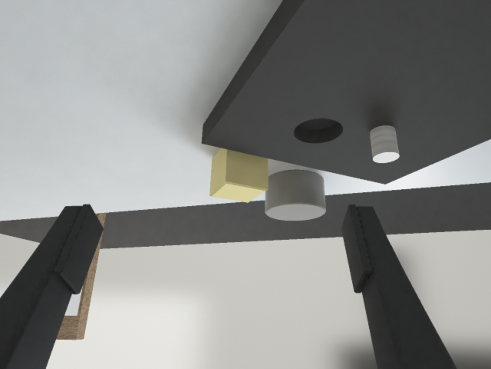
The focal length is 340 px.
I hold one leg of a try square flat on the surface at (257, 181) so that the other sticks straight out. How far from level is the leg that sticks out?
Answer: 0°
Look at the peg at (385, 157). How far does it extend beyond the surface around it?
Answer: 1.6 cm
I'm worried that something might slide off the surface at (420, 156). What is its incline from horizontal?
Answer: 0°
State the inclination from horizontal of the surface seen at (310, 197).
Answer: 90°
